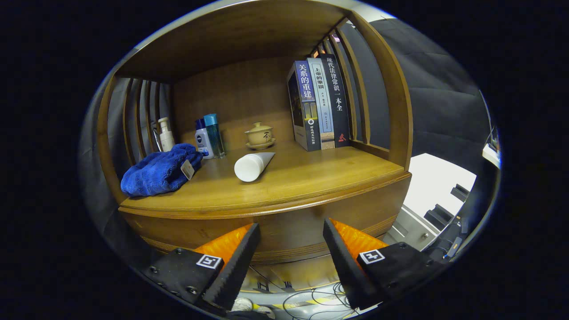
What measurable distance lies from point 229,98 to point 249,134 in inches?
7.18

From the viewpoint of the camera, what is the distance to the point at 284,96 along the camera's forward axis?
434mm

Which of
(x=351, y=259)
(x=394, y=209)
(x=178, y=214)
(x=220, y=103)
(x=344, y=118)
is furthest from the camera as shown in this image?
(x=220, y=103)

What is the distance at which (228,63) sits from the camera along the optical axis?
0.352m

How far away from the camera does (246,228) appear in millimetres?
127

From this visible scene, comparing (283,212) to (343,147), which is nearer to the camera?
(283,212)

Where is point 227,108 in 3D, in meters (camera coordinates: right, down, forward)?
(-0.203, -0.220, 0.421)

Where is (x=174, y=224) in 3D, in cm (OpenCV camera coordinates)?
(-15.3, 9.0, 13.3)

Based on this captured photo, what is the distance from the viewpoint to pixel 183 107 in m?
0.385

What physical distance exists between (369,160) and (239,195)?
21.5 centimetres

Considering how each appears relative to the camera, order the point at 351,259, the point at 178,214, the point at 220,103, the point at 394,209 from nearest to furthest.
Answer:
the point at 351,259 → the point at 178,214 → the point at 394,209 → the point at 220,103

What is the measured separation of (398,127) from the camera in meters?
0.160

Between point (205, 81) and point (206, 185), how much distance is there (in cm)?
44.0

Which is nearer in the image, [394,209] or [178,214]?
[178,214]

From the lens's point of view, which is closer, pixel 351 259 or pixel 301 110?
pixel 351 259

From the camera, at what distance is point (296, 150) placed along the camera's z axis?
13.79 inches

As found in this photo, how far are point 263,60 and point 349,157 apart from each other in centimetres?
46.3

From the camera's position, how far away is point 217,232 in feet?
0.460

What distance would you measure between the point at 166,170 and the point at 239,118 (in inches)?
12.86

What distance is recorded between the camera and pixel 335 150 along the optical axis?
299 mm

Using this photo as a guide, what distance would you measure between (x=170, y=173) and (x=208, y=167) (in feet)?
0.402

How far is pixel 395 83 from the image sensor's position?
13.1 cm

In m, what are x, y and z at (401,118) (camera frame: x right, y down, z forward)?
(0.160, -0.078, 0.150)
